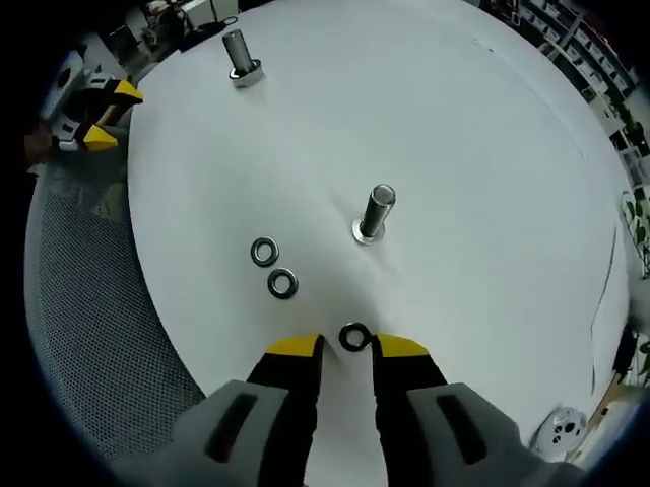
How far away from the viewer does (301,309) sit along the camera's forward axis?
125 mm

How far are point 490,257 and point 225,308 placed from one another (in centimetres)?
19.0

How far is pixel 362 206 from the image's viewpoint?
0.14 metres

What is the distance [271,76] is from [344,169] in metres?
0.15

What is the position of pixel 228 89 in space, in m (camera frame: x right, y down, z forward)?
(-0.122, -0.168, 0.167)

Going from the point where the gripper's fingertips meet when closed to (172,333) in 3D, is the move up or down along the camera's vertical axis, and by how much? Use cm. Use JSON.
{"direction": "down", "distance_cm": 2.0}

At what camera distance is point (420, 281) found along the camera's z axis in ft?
0.41

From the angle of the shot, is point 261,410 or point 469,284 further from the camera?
point 469,284

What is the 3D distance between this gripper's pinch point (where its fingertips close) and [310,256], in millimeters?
55

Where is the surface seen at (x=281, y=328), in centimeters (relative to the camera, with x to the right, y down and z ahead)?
(-3.6, 5.4, 12.3)

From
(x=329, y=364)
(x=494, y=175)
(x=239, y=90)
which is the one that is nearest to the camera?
(x=329, y=364)

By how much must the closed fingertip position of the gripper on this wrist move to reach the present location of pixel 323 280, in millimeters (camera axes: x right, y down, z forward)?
(-21, -32, 0)

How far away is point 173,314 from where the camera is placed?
0.12 metres

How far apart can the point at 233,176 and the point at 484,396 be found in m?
0.27

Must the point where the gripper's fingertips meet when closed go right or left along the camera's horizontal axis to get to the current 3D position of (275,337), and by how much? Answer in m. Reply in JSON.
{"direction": "left", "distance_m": 0.052}

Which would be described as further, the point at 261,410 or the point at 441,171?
the point at 441,171

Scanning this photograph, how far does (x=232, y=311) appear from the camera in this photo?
4.93 inches

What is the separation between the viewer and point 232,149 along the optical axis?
0.15 m

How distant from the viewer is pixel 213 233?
0.14 metres

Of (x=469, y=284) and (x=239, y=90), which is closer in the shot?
(x=469, y=284)

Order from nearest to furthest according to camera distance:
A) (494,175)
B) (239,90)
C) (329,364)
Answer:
(329,364) < (494,175) < (239,90)

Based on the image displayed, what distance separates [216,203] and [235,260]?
4.7 cm

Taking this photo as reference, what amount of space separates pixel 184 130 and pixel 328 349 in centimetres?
24.6

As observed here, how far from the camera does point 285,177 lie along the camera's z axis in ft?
0.46

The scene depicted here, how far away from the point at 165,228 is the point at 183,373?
0.12 meters

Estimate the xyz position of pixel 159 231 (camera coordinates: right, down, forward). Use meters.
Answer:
(-0.157, -0.009, 0.138)

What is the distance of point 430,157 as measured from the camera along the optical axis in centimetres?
14.2
